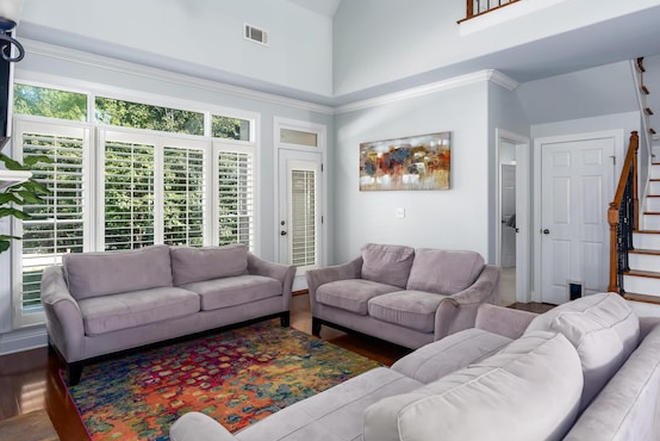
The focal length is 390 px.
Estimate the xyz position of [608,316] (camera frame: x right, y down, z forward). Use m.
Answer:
(1.08, 0.37, 1.57)

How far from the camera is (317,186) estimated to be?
5749mm

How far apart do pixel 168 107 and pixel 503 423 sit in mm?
4358

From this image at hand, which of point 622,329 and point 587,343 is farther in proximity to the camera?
point 622,329

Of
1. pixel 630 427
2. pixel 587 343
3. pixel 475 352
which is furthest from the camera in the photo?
pixel 475 352

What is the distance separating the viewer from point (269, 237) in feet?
16.9

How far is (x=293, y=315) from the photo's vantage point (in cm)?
455

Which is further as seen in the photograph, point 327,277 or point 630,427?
point 327,277

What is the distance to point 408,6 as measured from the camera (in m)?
4.45

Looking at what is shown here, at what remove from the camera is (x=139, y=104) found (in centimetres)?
408

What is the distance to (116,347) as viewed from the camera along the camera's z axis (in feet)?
9.91

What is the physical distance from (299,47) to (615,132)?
3.80 metres

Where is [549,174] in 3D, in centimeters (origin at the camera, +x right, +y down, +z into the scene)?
(274, -58, 501)

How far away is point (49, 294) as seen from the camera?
286 cm

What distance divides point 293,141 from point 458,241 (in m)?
2.56

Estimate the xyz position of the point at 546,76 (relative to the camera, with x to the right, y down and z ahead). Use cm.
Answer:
(243, -162, 450)

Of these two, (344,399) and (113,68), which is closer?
(344,399)

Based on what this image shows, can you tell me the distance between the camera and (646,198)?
4667 millimetres

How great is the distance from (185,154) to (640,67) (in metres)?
5.23

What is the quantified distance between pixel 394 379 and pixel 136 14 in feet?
12.4

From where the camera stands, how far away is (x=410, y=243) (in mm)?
4916

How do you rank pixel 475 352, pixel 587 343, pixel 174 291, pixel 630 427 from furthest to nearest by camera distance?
pixel 174 291 → pixel 475 352 → pixel 587 343 → pixel 630 427

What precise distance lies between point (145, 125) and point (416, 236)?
332 cm
